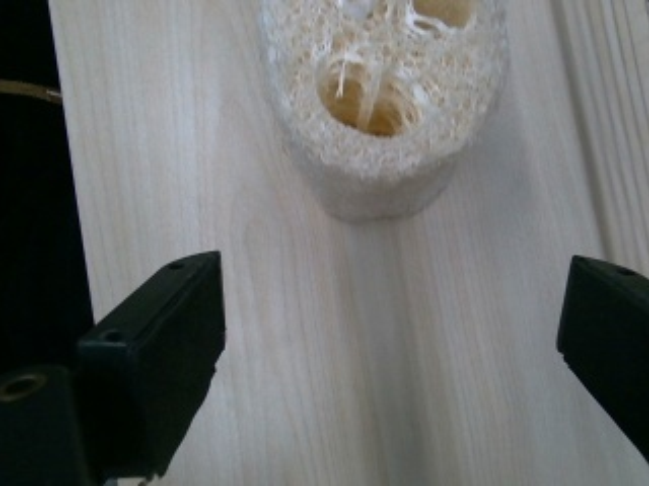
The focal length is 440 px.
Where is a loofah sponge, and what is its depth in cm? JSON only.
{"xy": [388, 65], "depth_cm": 10.1}
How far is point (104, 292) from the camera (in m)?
0.176
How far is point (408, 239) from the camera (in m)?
0.175
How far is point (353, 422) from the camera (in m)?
0.172
